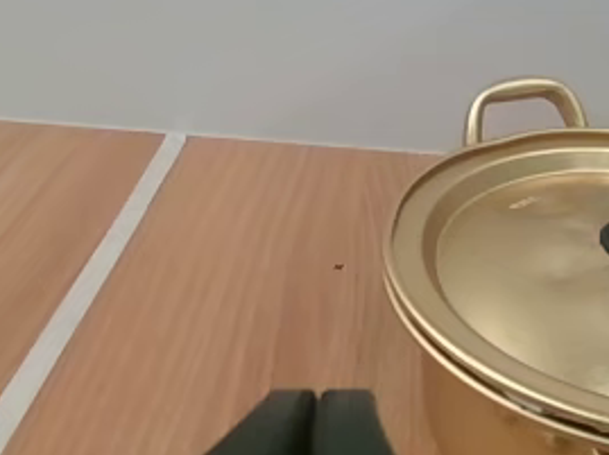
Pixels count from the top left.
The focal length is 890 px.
**Question:** Which is closest to the camera between the spot at pixel (x=485, y=345) and the spot at pixel (x=66, y=102)?
**Answer:** spot at pixel (x=485, y=345)

**Question:** Depth of the spot at pixel (x=447, y=14) from the viewer, in cm? Just the number.
**Answer:** 44.7

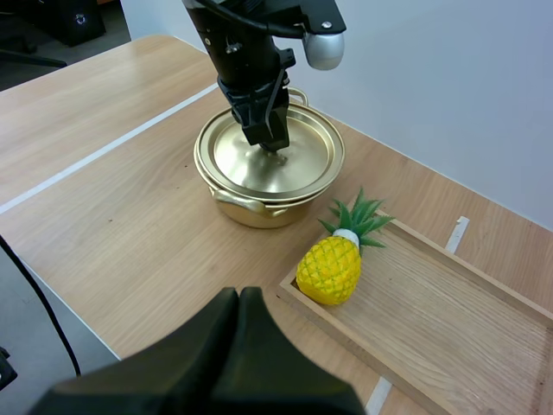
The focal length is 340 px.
**Question:** Which is closest to the camera between the spot at pixel (x=113, y=71) and the spot at pixel (x=0, y=321)?
**Answer:** spot at pixel (x=113, y=71)

**Question:** Depth of the spot at pixel (x=185, y=334) from the viewer, in cm? Just the number.
**Answer:** 7.8

